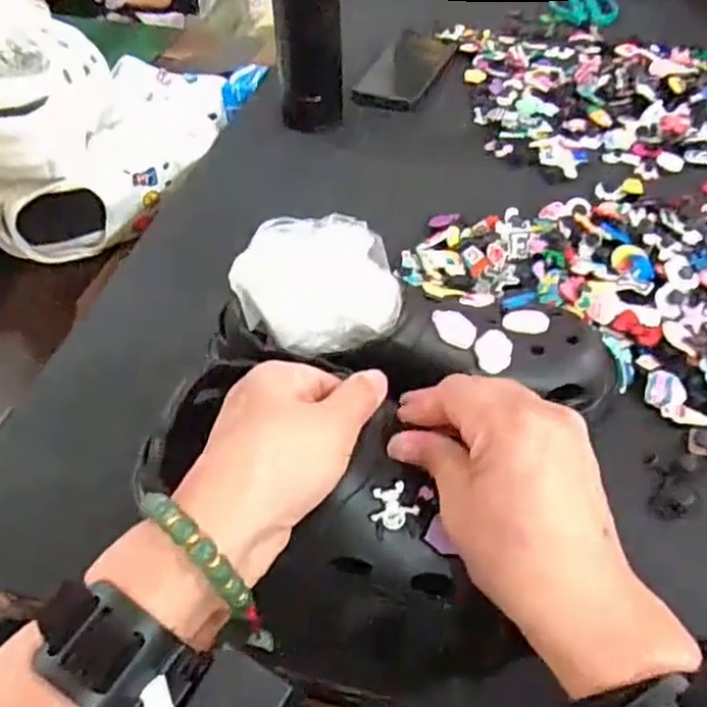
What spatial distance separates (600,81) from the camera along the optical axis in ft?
2.395

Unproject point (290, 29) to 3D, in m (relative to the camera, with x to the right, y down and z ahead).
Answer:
(-0.061, -0.312, 0.669)

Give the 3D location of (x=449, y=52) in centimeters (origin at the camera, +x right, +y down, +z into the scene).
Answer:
(11.4, -35.8, 82.9)

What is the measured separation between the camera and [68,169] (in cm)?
67.5

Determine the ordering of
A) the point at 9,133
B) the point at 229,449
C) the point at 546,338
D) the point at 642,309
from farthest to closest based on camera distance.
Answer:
the point at 9,133 → the point at 642,309 → the point at 546,338 → the point at 229,449

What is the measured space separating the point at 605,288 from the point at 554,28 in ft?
1.613

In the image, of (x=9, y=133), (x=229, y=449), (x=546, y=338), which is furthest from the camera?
(x=9, y=133)

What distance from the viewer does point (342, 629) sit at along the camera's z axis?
31.1cm

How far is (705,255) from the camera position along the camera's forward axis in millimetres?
527

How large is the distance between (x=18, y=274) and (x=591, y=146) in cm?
61.4

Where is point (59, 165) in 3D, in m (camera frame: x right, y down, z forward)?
(-0.282, -0.180, 0.669)

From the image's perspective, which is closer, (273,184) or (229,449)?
(229,449)

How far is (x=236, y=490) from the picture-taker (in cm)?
27.7

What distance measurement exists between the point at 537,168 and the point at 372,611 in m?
0.474

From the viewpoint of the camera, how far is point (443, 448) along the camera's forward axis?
0.318 metres

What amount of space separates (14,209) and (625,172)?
1.911ft

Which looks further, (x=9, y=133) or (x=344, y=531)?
(x=9, y=133)

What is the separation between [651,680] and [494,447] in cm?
9.6

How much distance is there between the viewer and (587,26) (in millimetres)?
854

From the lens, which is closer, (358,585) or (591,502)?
(591,502)

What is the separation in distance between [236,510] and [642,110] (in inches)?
23.81

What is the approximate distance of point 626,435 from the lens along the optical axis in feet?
1.428

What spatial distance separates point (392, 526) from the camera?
320 millimetres
